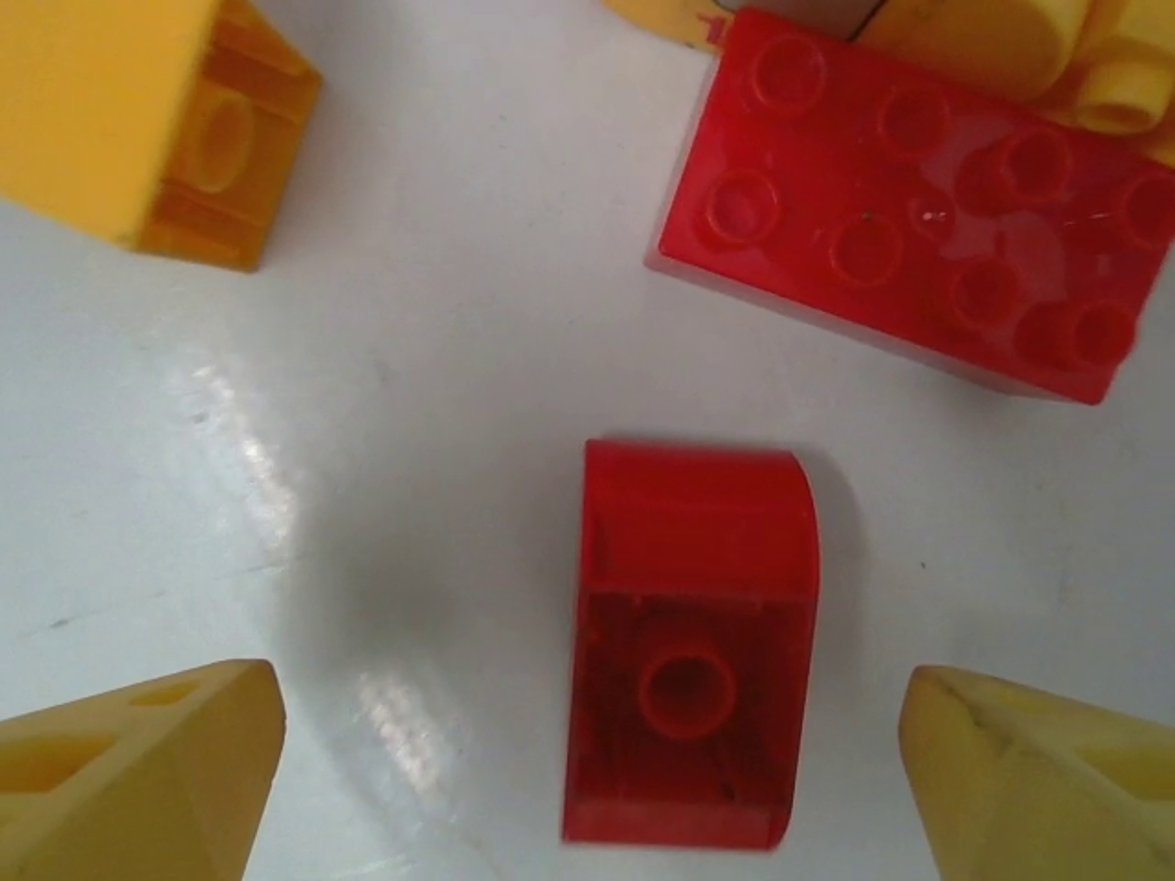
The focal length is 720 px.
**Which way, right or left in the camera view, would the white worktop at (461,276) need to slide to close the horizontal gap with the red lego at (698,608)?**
right

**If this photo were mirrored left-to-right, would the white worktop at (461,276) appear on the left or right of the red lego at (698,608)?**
right

